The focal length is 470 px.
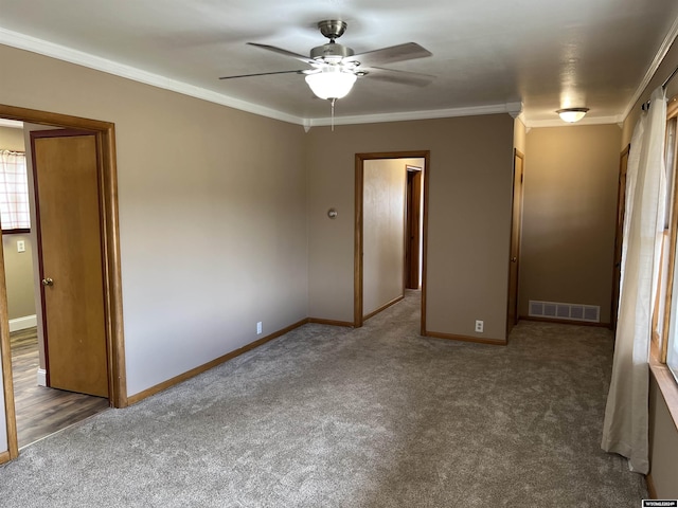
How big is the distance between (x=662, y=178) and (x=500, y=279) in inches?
101

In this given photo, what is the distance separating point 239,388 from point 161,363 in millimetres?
662

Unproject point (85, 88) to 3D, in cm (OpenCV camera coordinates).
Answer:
(-168, -109, 312)

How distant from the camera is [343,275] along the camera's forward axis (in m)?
5.72

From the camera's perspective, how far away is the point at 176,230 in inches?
152

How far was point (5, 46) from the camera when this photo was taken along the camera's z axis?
265cm

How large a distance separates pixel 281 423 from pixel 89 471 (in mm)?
1168

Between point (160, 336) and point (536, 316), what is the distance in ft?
15.1

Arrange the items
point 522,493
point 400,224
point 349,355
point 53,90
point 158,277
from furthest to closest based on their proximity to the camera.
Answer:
point 400,224 > point 349,355 > point 158,277 > point 53,90 > point 522,493

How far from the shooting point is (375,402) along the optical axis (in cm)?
360

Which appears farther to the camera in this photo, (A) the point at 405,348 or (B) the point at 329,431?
(A) the point at 405,348

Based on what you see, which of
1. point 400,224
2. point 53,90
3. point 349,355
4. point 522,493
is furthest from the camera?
point 400,224

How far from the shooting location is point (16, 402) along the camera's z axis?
143 inches

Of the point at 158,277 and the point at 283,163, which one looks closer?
the point at 158,277

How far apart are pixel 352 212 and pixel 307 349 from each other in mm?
1722

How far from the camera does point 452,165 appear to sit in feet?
16.5

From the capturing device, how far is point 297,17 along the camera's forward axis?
7.95 feet

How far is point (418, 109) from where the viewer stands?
5004 millimetres

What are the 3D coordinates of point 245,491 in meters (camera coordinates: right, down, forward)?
(-0.49, 1.25, 2.48)

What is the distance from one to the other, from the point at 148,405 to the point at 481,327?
3364 mm

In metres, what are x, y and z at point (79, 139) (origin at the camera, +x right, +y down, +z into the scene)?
(-1.92, -0.85, 3.50)

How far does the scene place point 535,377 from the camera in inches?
161
